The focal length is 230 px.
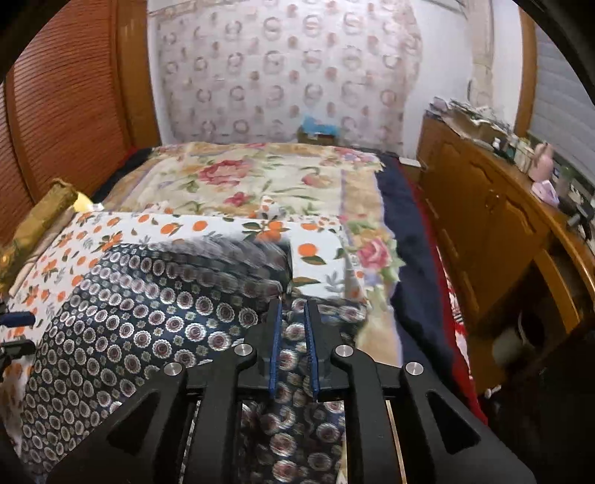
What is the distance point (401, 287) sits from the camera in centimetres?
52.9

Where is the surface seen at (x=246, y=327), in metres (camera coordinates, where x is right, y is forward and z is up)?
(-0.037, 0.172, -0.064)

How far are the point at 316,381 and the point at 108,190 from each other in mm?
1240

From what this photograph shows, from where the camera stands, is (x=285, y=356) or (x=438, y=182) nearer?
(x=285, y=356)

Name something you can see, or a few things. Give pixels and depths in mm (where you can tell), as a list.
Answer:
- floral bedspread [260, 179]: 954 mm
- wooden cabinet [491, 238]
- wooden slatted wall [67, 112]

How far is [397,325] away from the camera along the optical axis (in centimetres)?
45.9

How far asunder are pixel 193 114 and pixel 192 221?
2008mm

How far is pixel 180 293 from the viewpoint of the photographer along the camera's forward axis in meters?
0.192

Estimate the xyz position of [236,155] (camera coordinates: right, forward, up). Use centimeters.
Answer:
(-30.6, 115.5, 49.9)

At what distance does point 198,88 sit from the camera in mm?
1545

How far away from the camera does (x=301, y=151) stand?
1161 millimetres

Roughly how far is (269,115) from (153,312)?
75.96 inches

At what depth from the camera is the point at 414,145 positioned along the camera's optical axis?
1.677 m

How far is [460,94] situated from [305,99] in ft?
4.570

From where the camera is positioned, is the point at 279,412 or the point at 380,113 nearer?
the point at 279,412

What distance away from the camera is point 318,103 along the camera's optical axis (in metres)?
1.594

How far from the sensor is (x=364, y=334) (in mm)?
448

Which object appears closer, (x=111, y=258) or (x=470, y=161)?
(x=111, y=258)
